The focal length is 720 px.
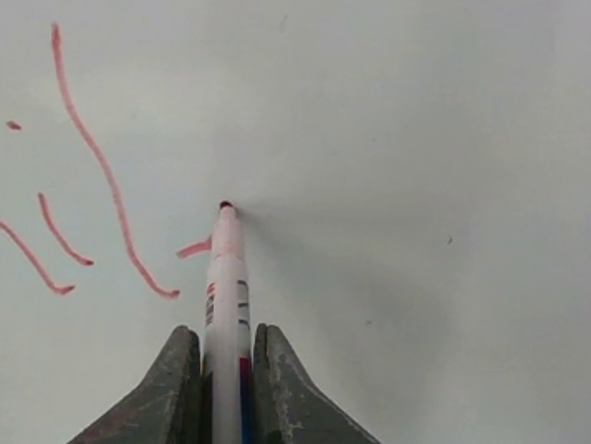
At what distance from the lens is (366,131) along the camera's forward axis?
18.0cm

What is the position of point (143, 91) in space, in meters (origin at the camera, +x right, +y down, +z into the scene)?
(-0.041, -0.035, 0.189)

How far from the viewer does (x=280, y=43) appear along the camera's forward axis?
0.572 feet

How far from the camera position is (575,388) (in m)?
0.204

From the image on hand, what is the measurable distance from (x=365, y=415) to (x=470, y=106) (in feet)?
0.346

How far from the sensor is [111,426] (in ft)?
0.297

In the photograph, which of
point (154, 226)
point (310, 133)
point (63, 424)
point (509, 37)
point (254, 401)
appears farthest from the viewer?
point (63, 424)

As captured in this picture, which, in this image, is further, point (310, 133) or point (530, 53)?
point (310, 133)

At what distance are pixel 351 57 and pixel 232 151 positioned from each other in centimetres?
4.1

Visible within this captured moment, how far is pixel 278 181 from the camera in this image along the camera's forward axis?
193 mm

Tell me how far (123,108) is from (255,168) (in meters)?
0.040

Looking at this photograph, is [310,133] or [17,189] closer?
[310,133]

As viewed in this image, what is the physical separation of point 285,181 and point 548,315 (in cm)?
7.9

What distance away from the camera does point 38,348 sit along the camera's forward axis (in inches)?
9.80

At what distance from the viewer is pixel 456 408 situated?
8.56 inches

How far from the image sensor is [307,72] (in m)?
0.176

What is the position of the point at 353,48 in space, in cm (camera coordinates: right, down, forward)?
(1.3, -4.1, 17.1)

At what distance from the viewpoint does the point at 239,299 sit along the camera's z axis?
0.156 meters

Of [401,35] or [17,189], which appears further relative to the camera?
[17,189]

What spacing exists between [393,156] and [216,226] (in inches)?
1.97

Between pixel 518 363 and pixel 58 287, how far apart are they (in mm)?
145

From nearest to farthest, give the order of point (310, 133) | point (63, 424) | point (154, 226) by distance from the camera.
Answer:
point (310, 133) < point (154, 226) < point (63, 424)

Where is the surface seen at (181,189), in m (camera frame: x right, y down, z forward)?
(-0.033, -0.009, 0.201)
